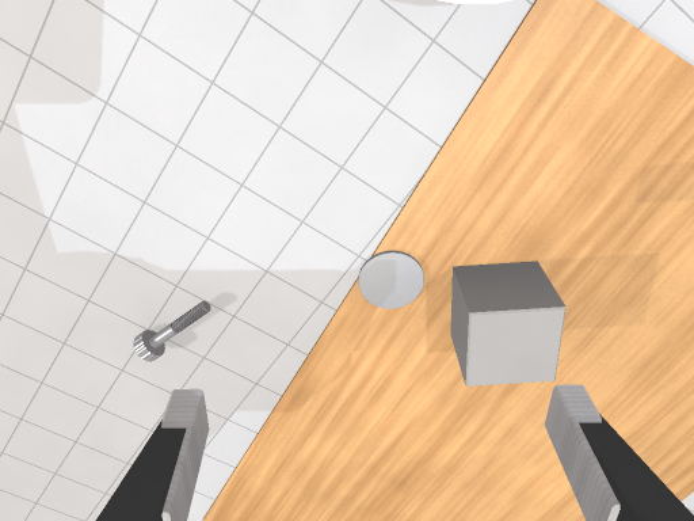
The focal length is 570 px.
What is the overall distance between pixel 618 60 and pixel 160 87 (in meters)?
0.147

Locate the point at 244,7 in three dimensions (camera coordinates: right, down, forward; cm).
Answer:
(-3.1, -7.7, 17.4)

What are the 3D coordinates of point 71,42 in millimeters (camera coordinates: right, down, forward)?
(-86, -68, 178)

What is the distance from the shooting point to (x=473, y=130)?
0.192 meters

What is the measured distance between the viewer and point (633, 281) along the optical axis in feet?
0.730

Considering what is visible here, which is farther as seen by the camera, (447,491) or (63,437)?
(447,491)

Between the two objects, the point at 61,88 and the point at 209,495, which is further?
the point at 209,495

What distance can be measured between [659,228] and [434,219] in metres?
0.084

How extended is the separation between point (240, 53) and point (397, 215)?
0.251 feet

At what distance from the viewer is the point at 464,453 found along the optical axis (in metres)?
0.267

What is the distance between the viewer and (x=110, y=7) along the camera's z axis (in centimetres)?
17.3

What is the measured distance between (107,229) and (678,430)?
26.1cm

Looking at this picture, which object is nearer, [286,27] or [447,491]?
[286,27]

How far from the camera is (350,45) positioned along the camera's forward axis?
180 millimetres

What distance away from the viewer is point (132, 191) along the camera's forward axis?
20.2 centimetres

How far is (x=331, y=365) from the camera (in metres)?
0.240

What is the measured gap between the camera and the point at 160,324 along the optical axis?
0.757ft
